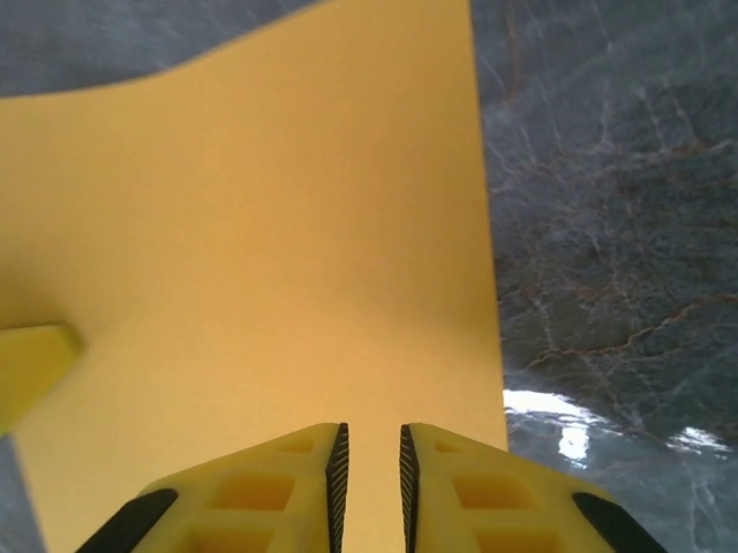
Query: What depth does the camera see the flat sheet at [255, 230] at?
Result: 0.141 meters.
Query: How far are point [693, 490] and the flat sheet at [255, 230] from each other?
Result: 0.128 meters.
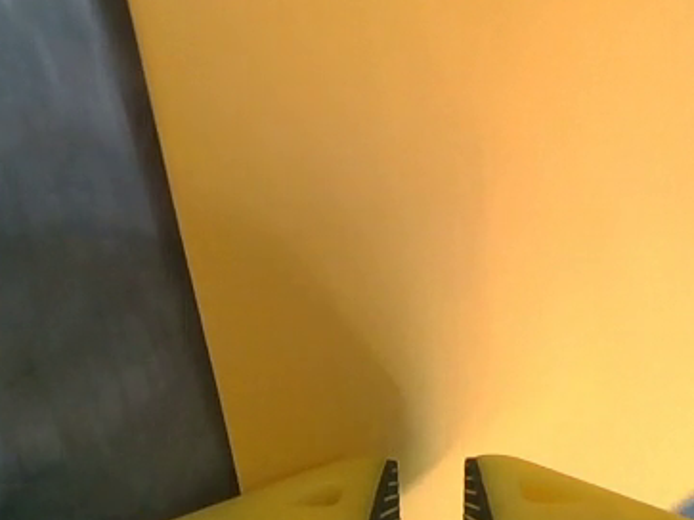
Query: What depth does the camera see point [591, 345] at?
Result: 0.116 meters.
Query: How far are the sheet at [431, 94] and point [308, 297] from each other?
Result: 0.027 meters.
